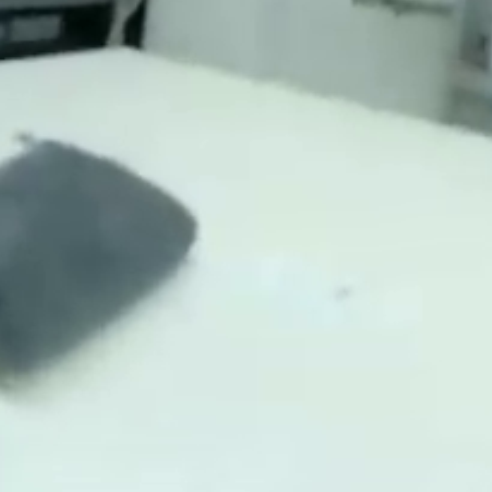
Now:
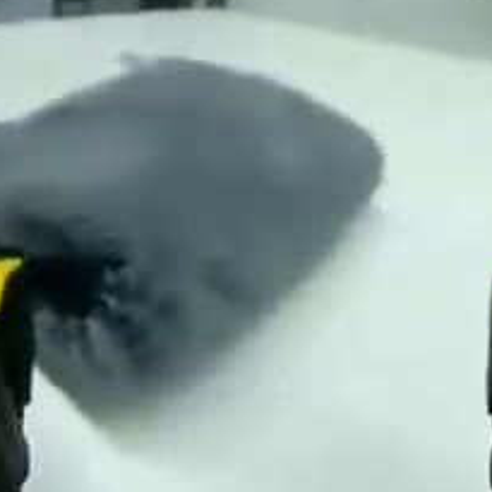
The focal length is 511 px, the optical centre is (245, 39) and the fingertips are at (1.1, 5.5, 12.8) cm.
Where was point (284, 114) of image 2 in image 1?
[126, 194]
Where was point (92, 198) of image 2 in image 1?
out of view
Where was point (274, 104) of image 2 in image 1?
[121, 186]
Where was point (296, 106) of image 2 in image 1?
[130, 188]
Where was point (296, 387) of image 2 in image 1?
[117, 412]
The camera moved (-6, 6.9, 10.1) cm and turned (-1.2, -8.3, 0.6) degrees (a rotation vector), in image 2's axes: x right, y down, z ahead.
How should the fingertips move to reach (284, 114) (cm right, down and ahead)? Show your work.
Same point in image 1: (126, 194)
Lens distortion: too large to triangulate
Estimated depth ≈ 28.0 cm
Right of the camera = (x − centre x) × depth ÷ focal length = (284 − 245) × 28.0 ÷ 511 = 2.1 cm
Down from the camera = (y − centre y) × depth ÷ focal length = (114 − 39) × 28.0 ÷ 511 = 4.1 cm
From the fingertips = (right, down, depth) − fingertips = (2.1, 4.1, 28.0) − (1.1, 5.5, 12.8) = (1.0, -1.4, 15.2) cm
Between the fingers? no
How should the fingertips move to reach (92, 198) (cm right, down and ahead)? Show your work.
Same point in image 1: out of view, so can't triangulate
Estimated depth ≈ 16.8 cm
Right of the camera ≈ -5.4 cm
Down from the camera ≈ 5.6 cm
From the fingertips = (right, down, depth) − fingertips = (-5.4, 5.6, 16.8) − (1.1, 5.5, 12.8) = (-6.5, 0.1, 4.0) cm
Between the fingers? no
